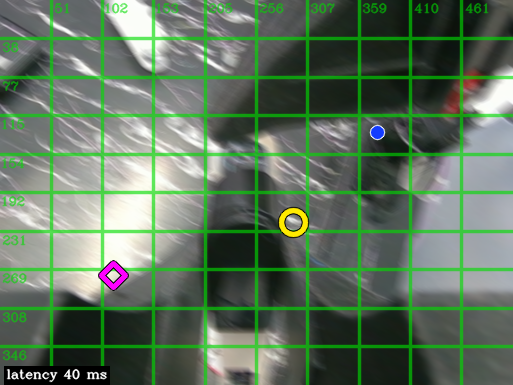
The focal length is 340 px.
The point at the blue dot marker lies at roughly 522 mm from the camera.
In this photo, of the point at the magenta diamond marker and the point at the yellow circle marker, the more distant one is the point at the yellow circle marker.
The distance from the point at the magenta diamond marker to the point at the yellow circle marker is 223 mm.
